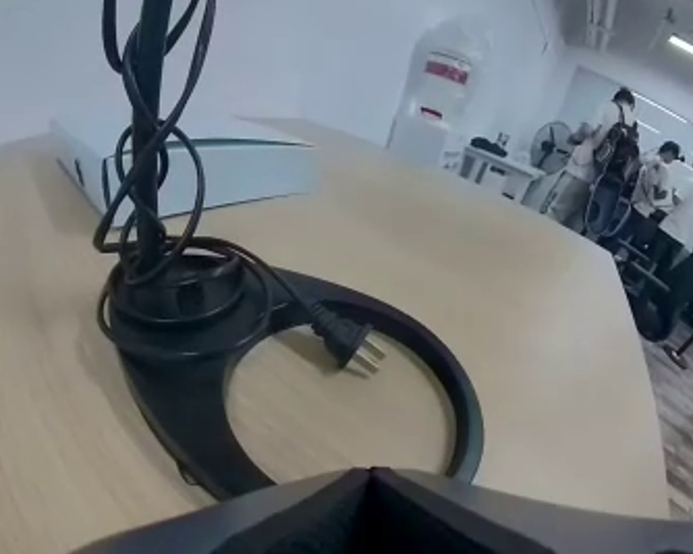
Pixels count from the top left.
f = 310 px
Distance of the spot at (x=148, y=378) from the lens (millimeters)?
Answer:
117 mm
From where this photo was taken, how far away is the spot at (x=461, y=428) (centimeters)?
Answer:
14.4 cm
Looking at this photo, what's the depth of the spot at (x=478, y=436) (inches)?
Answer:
5.4 in
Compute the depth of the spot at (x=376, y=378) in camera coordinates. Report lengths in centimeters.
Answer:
16.7 cm
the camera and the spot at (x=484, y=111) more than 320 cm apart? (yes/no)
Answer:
no
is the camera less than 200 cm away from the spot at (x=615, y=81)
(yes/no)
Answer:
no
